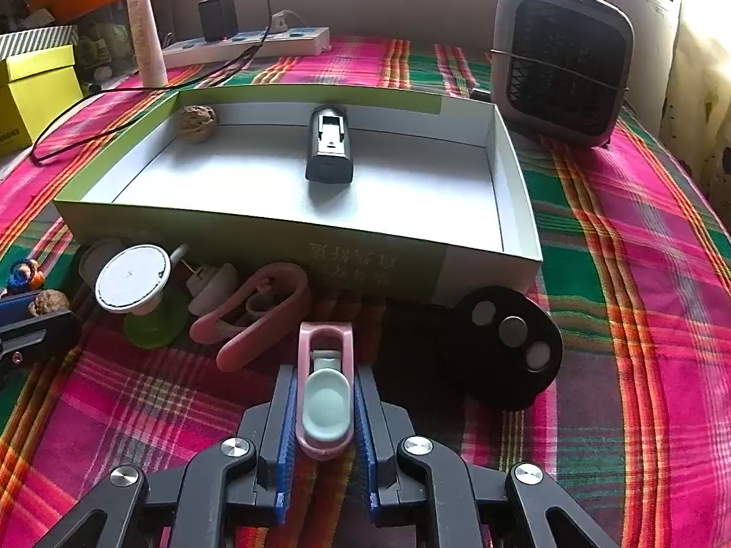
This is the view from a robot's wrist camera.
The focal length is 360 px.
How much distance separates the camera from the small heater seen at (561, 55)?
It's roughly 186 mm from the lens.
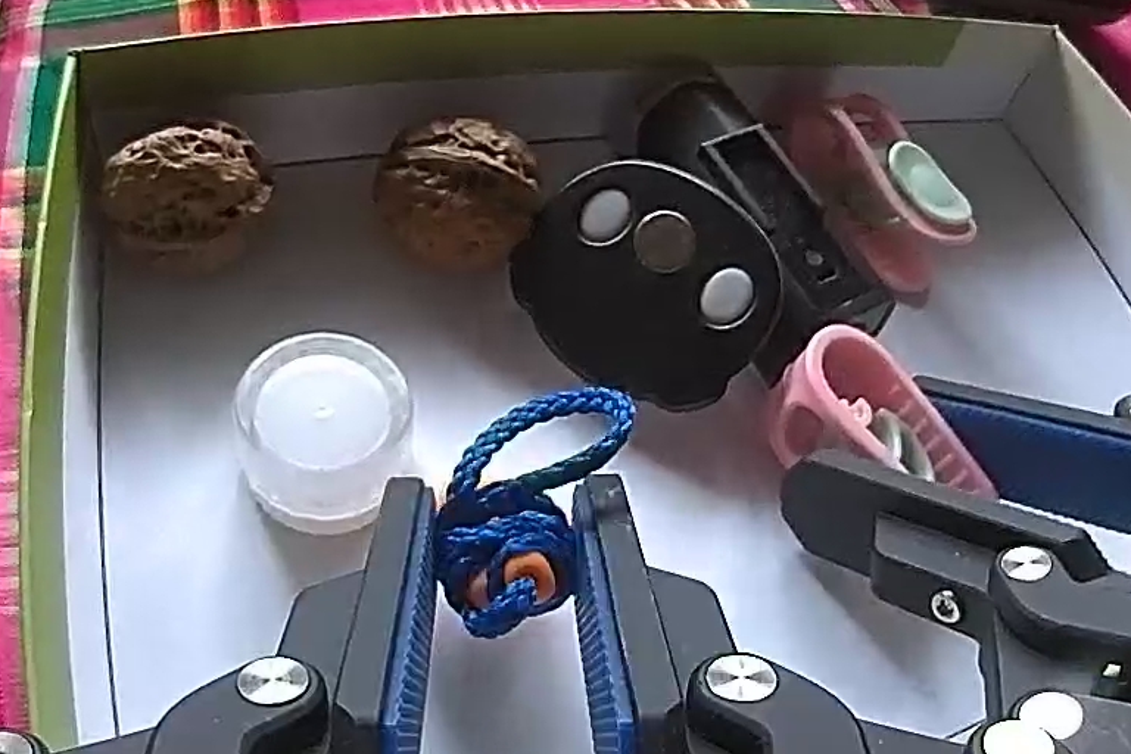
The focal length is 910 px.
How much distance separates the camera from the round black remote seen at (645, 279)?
It's roughly 155 mm from the lens.
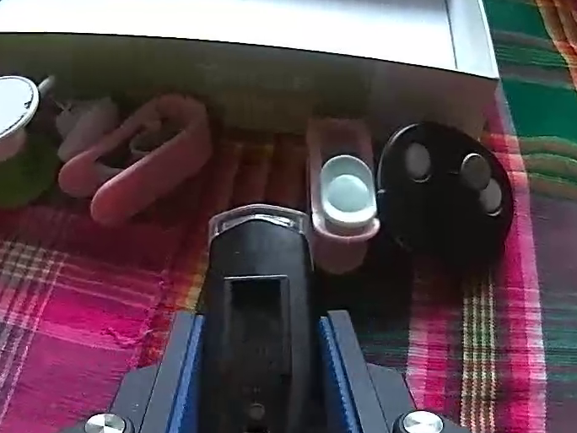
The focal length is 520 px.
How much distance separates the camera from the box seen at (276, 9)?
It's roughly 225 mm from the lens.
